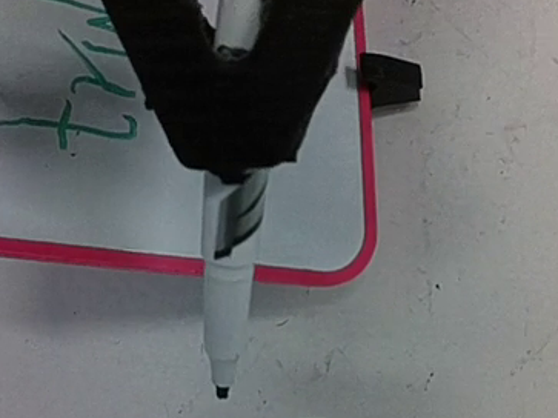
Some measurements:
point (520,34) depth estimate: 23.5cm
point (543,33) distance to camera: 22.9cm
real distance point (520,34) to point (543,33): 1.2cm
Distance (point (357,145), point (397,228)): 4.4cm
